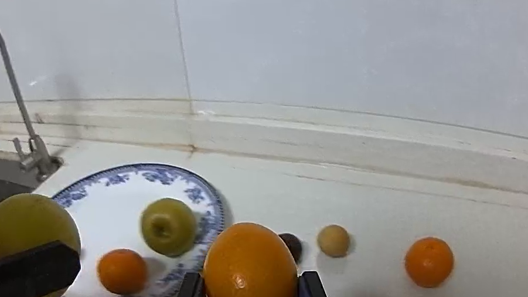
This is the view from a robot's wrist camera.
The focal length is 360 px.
Comparing closeness to the camera, which of these claims is accurate: the small yellow fruit at [21, 222] is nearer or the green fruit at [168, 222] is nearer?
(A) the green fruit is nearer (B) the small yellow fruit is nearer
(B)
As the camera sees it, on which side, left or right, is the small yellow fruit at [21, 222] free to be touched without a sideways swipe also catching the green fruit at [168, 222]?
(A) right (B) left
(B)
Pushing the small yellow fruit at [21, 222] in a straight line until it touches the green fruit at [168, 222]: which way does the small yellow fruit at [21, 222] travel in the camera's view, right or left?
(A) left (B) right
(B)
